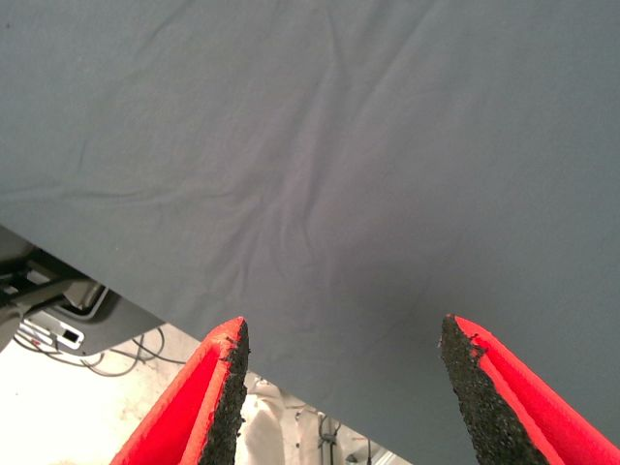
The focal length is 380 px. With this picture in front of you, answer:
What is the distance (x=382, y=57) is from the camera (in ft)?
0.926

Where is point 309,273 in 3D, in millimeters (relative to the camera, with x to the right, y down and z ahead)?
(-3, 30, 333)

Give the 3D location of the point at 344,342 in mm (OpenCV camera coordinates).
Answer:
(29, 97, 352)

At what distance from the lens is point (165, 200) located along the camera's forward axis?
31.2 cm

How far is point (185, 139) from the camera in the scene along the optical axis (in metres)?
0.297

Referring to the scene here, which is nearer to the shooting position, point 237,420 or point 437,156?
point 237,420

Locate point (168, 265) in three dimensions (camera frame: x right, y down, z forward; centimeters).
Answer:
(-12.8, 2.3, 32.9)

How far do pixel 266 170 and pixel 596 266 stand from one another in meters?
0.305

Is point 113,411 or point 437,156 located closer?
point 437,156

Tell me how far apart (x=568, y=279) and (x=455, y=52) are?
0.223m

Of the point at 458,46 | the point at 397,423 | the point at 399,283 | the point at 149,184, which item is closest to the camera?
the point at 458,46

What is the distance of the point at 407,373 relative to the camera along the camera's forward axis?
0.362 metres

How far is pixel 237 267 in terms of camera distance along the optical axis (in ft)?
1.085

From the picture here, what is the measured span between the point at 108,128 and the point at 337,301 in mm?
239

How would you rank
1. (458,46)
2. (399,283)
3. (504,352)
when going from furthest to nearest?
1. (399,283)
2. (458,46)
3. (504,352)

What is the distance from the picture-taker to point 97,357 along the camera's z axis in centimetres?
138.1

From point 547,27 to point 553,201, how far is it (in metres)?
0.135

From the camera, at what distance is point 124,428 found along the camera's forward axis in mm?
1470

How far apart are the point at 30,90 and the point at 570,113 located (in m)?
0.424

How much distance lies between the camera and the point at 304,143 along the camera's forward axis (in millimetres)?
300

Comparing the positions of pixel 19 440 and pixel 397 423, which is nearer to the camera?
pixel 397 423

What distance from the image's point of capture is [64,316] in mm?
944

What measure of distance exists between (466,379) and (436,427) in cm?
35.1
